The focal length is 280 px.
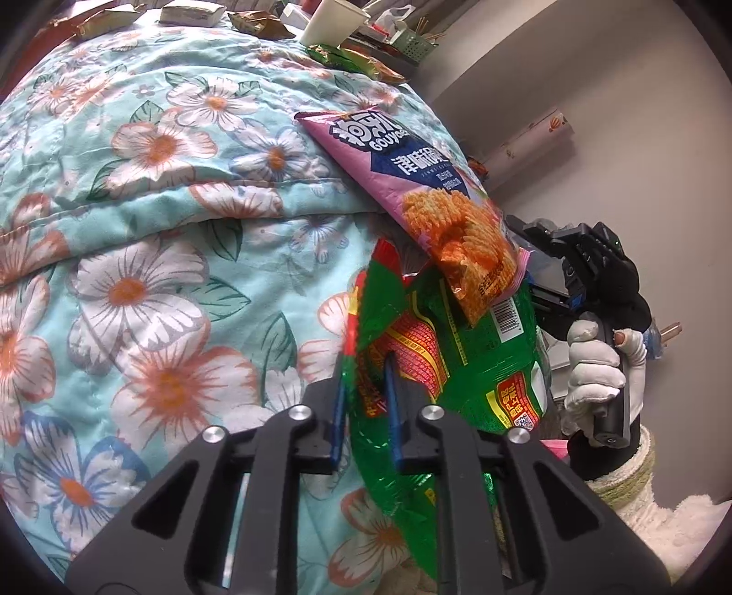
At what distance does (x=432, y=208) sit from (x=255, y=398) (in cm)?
15.6

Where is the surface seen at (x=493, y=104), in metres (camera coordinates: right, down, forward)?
(0.726, -1.079, 1.245)

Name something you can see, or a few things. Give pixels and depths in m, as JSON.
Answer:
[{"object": "floral quilt", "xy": [137, 238], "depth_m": 0.098}]

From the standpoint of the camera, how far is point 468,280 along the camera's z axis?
0.175m

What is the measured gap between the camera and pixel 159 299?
3.90 inches

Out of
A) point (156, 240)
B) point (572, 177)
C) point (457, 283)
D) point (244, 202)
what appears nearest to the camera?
point (156, 240)

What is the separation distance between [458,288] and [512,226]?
3.69 inches

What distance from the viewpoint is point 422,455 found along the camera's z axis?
0.218ft

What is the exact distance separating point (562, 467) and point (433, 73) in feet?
4.955

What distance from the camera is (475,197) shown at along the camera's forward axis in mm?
217

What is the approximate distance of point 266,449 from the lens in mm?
61

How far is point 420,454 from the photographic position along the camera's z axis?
0.219 ft

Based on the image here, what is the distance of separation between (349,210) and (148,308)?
0.138 m

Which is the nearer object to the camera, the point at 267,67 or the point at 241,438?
the point at 241,438

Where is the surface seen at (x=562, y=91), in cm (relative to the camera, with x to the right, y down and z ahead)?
(116.0, -118.8, 104.2)

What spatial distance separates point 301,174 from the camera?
16.7 centimetres

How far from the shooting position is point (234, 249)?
13.0cm

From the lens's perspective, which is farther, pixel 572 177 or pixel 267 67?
pixel 572 177
